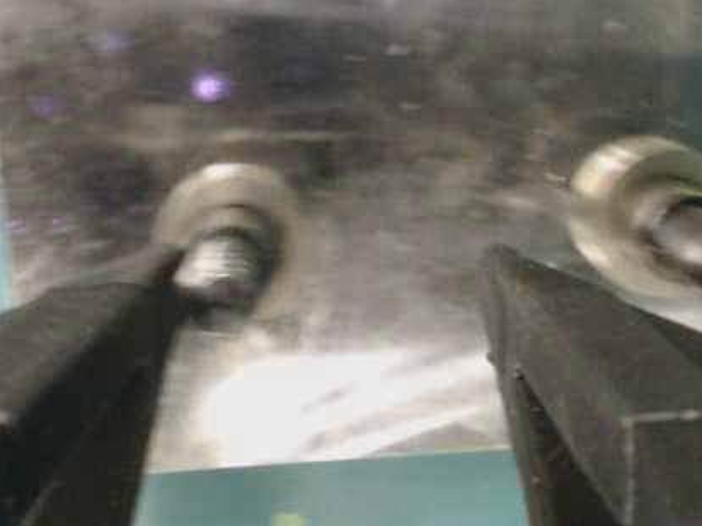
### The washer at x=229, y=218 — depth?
Somewhere near 17.1 centimetres.

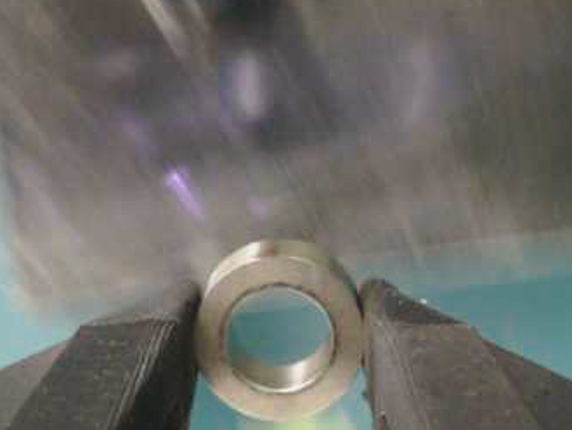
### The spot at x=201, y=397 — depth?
Somewhere near 23.3 centimetres.

